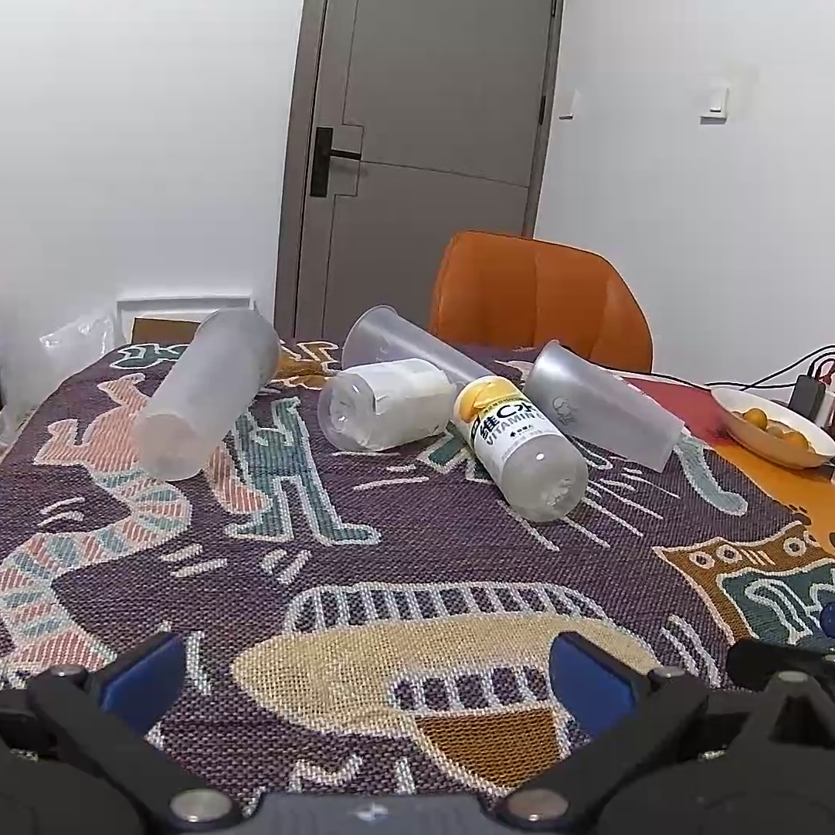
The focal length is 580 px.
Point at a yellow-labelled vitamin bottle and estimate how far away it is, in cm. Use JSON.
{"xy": [519, 449], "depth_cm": 37.7}
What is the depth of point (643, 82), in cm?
112.2
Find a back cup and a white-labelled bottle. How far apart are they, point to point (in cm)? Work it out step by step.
Back cup: at (407, 341), depth ≈ 52.1 cm
White-labelled bottle: at (387, 405), depth ≈ 41.8 cm
Difference across the image ≈ 8.2 cm
Depth difference = 52.1 − 41.8 = 10.3 cm
Straight-line distance = √(difference across the image² + depth difference²) = √(8.2² + 10.3²) = 13.2 cm
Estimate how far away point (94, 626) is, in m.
0.258
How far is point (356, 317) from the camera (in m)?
1.867
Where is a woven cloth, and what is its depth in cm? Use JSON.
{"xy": [300, 571], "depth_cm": 32.0}
